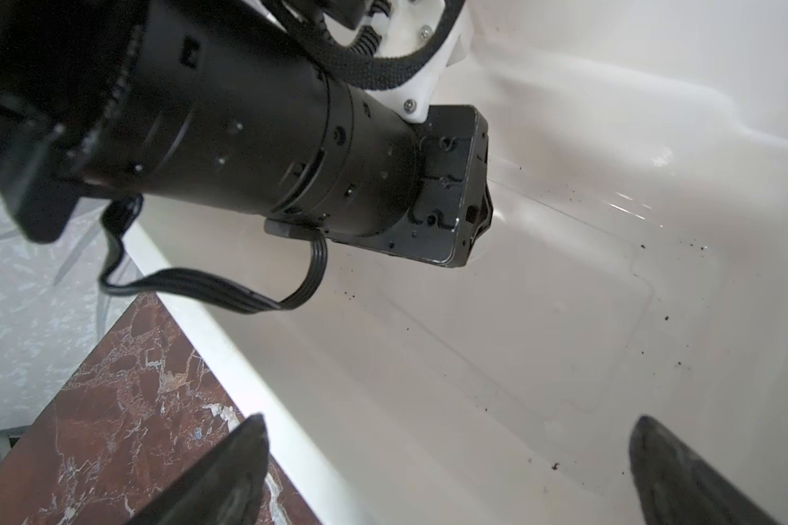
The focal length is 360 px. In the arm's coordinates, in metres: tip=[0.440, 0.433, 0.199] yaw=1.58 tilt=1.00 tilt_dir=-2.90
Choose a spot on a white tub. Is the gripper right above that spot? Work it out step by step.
White tub: pixel (715, 273)
Spot straight below the gripper: (532, 430)
Offset right in the image: about 0.134 m
Offset up in the image: about 0.087 m
Image right, in the arm's axes = (cos(yaw), sin(yaw)) = (cos(1.58), sin(1.58)) = (-0.009, 1.000)
Image up, in the arm's axes = (-sin(yaw), cos(yaw)) = (-1.000, -0.009)
Move = offset right * image right + offset up * image up = 0.134 * (-0.009, 1.000) + 0.087 * (-1.000, -0.009) = (-0.088, 0.133) m
Goal = tip + move = (0.440, 0.433) + (-0.088, 0.133) = (0.352, 0.566) m
Distance to move = sqrt((-0.088)^2 + 0.133^2) = 0.159 m
Lined up (within 0.02 m)? 0.159 >= 0.02, so no
